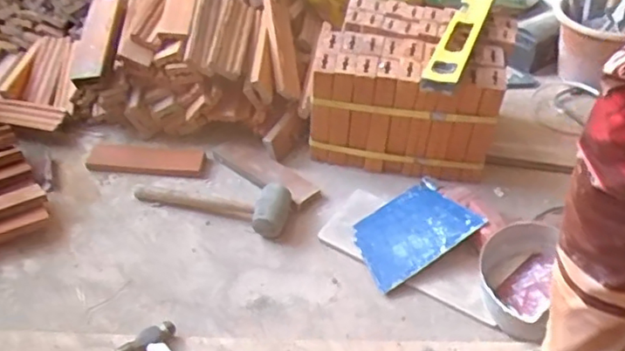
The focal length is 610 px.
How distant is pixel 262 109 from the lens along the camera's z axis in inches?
48.77

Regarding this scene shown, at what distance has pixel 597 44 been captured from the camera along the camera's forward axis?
4.212 ft

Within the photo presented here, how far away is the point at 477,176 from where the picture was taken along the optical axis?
1.187m

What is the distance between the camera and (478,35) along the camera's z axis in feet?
3.654

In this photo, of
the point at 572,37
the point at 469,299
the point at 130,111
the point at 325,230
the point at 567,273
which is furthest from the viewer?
the point at 572,37

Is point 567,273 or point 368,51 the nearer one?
point 567,273

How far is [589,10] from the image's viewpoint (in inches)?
55.10

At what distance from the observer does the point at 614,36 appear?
128.6 centimetres

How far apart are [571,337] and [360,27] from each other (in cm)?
85.7

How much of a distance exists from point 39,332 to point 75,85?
493 mm

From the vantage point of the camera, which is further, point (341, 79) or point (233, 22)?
point (233, 22)

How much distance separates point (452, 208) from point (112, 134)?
0.714 metres

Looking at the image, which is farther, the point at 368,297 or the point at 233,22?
the point at 233,22

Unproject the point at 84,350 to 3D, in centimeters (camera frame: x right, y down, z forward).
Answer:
(-33.8, 25.9, 89.8)

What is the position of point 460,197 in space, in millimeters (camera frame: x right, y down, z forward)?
(268, 40, 1094)

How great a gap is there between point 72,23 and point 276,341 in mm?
896

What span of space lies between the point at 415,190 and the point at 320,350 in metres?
0.362

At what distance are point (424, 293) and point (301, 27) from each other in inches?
26.31

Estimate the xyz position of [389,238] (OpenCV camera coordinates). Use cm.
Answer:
(13.3, 10.9, 103.8)

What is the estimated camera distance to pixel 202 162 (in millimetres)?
1215

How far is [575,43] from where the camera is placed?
1.342m

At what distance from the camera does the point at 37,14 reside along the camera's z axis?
4.605 feet

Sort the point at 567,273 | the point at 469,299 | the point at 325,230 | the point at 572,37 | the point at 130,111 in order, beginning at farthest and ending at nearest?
the point at 572,37
the point at 130,111
the point at 325,230
the point at 469,299
the point at 567,273
